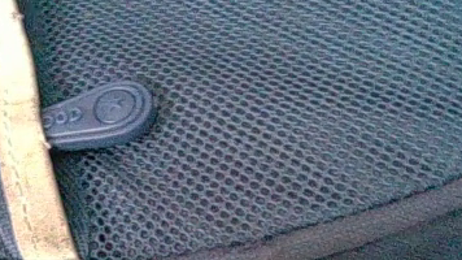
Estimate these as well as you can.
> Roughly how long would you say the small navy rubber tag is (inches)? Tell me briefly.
Around 0.9 inches long.
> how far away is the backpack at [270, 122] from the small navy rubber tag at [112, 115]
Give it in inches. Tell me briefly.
About 1.3 inches apart.
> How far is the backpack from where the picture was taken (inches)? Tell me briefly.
That's 4.3 inches.
